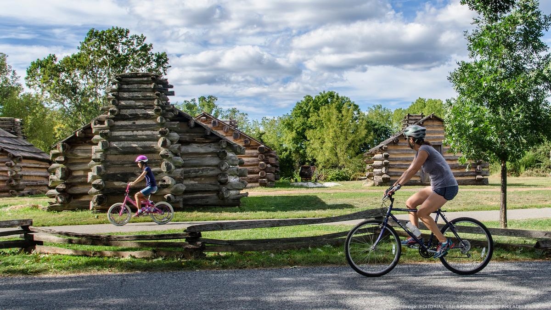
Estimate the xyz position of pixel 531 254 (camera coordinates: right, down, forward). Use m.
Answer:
(4.48, 1.74, 8.13)

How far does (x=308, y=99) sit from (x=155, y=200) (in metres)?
50.5

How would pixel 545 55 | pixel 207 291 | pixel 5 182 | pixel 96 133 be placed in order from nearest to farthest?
pixel 207 291, pixel 545 55, pixel 96 133, pixel 5 182

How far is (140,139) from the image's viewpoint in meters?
16.9

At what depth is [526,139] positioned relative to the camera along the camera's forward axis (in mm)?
10664

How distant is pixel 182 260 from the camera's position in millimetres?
7855

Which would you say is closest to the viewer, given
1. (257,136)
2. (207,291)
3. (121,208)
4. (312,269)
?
(207,291)

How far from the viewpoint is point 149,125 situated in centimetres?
1694

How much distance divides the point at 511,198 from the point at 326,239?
48.7 ft

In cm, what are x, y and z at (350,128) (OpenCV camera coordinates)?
(759, -265, 4706)

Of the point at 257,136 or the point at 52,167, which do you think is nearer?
the point at 52,167

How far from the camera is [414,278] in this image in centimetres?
671

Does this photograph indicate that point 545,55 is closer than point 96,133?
Yes

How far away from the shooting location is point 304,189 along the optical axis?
28.1m

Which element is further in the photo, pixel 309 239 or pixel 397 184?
pixel 309 239

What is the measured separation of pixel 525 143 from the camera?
425 inches

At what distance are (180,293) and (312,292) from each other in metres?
1.74

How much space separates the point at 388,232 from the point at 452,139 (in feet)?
17.2

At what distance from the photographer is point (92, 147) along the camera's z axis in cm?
1809

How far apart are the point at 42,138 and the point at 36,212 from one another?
135 feet

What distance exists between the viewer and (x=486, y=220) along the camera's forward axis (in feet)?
44.8

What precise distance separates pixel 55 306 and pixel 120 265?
2.00m

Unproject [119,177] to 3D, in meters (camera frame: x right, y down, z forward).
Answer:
(-5.58, 0.79, 16.59)
